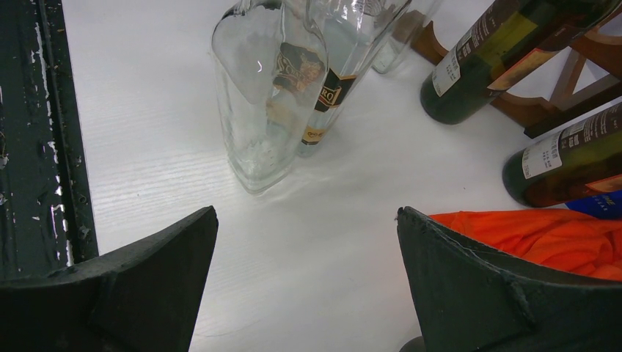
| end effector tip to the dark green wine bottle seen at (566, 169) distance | 30.9 cm |
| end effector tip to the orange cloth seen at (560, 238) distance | 32.4 cm |
